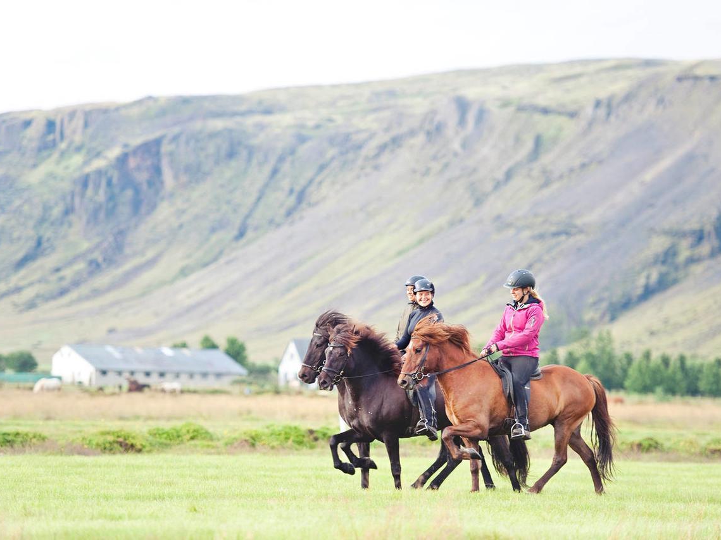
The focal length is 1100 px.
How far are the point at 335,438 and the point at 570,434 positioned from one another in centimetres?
414

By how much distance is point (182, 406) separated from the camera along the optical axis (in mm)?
61260

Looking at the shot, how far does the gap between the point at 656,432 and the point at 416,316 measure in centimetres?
3625

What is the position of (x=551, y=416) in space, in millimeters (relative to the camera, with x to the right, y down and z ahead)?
(3320, 2546, 19117)

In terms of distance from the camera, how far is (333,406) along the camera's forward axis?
63.3m

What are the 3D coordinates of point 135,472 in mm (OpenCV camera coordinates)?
(-4685, 4232, 23018)

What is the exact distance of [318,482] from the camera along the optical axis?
21225 mm

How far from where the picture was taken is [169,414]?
181 ft

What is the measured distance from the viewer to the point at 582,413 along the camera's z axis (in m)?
19.6

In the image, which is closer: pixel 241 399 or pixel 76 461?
pixel 76 461

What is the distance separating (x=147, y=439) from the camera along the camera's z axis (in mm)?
33829

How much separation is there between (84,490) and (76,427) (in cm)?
2607

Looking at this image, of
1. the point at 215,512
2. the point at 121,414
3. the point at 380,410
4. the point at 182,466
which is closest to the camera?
the point at 215,512

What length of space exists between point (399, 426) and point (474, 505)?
2.93 metres

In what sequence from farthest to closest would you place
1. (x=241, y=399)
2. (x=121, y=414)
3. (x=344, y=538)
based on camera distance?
(x=241, y=399) → (x=121, y=414) → (x=344, y=538)

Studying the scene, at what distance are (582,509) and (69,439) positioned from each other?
69.5 ft

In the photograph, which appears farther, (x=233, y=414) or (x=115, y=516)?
(x=233, y=414)

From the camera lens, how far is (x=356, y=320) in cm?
2005

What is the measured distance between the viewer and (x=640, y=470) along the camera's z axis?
29493mm

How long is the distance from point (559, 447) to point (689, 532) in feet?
19.0

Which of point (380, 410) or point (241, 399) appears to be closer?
point (380, 410)

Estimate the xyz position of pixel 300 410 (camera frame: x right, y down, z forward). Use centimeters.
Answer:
(-319, 748, 5856)

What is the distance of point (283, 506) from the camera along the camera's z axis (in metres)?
15.8
